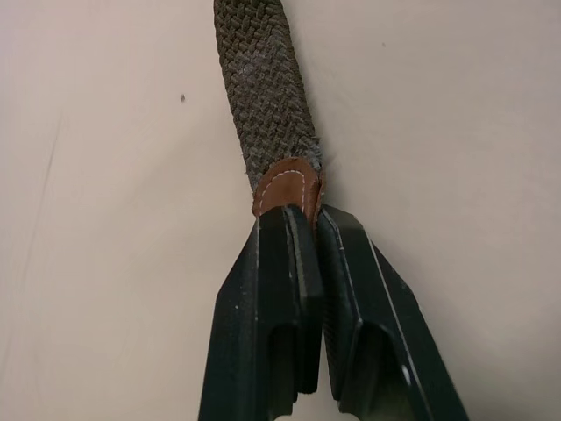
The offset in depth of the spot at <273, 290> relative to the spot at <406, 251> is -3cm.
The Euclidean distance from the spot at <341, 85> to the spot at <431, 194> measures 5cm.
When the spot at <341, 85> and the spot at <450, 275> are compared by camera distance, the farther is the spot at <341, 85>.
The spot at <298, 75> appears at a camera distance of 11cm.
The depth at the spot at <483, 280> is 8cm.
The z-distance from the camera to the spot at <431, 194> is 9cm.
